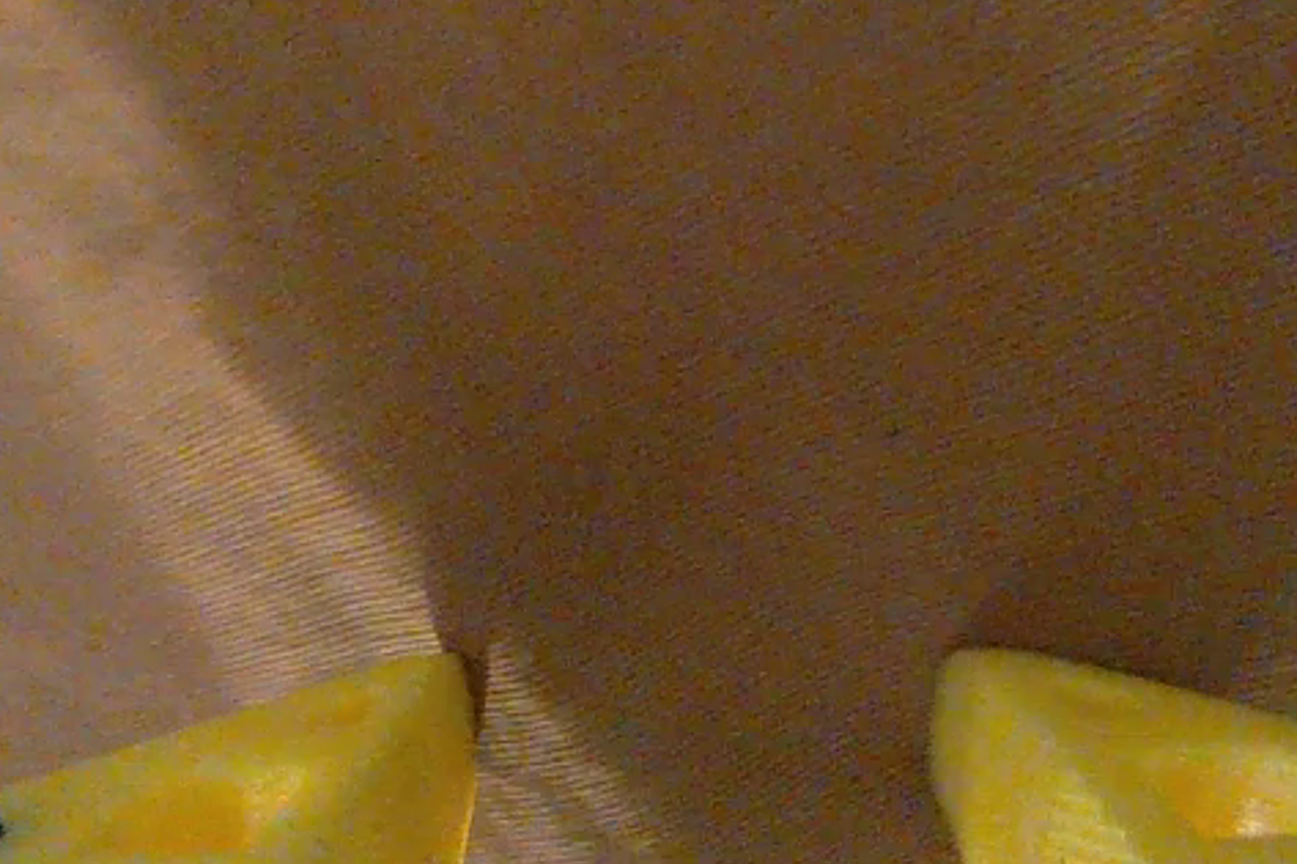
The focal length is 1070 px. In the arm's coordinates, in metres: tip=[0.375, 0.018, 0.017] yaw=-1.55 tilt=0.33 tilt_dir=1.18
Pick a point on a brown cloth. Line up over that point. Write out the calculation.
Brown cloth: at (700, 182)
Spot straight below the gripper: (727, 684)
Error right in the image ≈ -0.001 m
Error up in the image ≈ 0.045 m
Image right, in the arm's axes = (cos(yaw), sin(yaw)) = (cos(-1.55), sin(-1.55)) = (0.021, -1.000)
Image up, in the arm's axes = (-sin(yaw), cos(yaw)) = (1.000, 0.021)
Move = error right × image right + error up × image up = -0.001 × (0.021, -1.000) + 0.045 × (1.000, 0.021) = (0.045, 0.002) m
Goal = tip + move = (0.375, 0.018) + (0.045, 0.002) = (0.420, 0.020) m
Distance to move = √(0.045² + 0.002²) = 0.045 m
Already lined up (within 0.02 m)? 0.045 ≥ 0.02, so no
